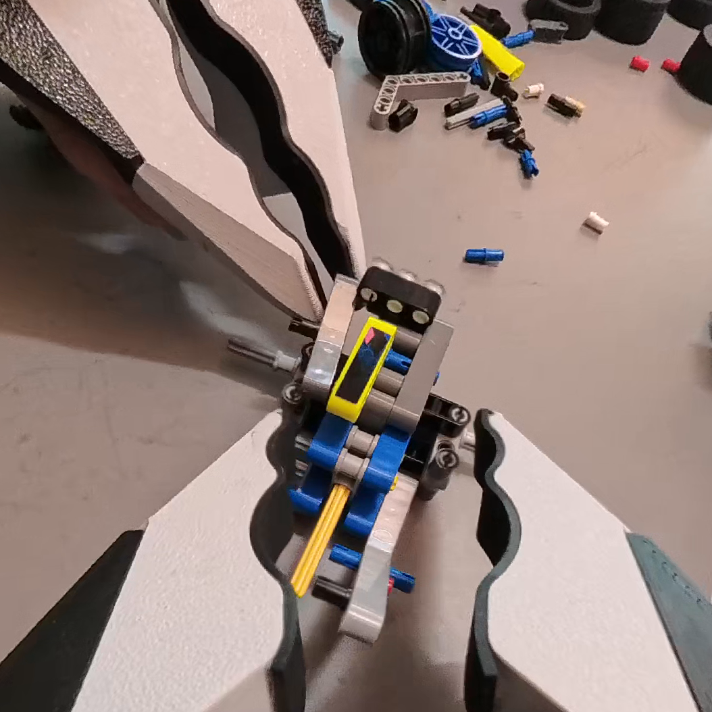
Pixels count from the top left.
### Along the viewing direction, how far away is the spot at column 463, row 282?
Approximately 233 millimetres

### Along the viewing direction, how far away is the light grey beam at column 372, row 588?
Approximately 118 millimetres

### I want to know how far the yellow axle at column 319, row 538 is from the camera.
Approximately 131 millimetres

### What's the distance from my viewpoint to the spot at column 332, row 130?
Approximately 172 millimetres

